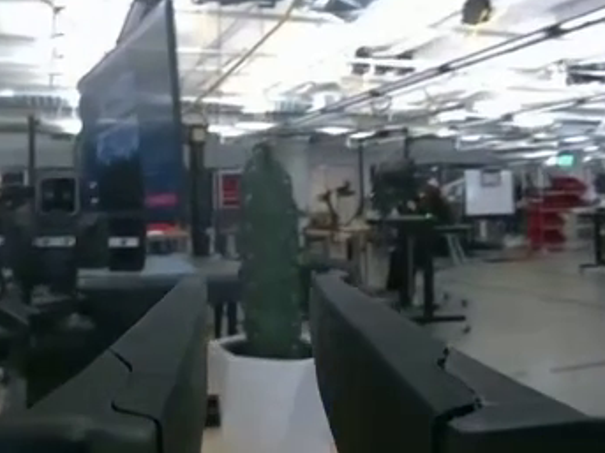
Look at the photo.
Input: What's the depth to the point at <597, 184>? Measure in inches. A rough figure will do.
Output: roughly 252 in
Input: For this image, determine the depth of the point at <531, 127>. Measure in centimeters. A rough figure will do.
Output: roughly 633 cm
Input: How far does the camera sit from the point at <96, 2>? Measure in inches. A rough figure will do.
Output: roughly 167 in
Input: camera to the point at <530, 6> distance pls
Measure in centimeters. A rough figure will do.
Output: roughly 515 cm
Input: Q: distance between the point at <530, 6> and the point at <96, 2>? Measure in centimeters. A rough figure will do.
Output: roughly 365 cm
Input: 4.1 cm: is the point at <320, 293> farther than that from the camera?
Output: yes
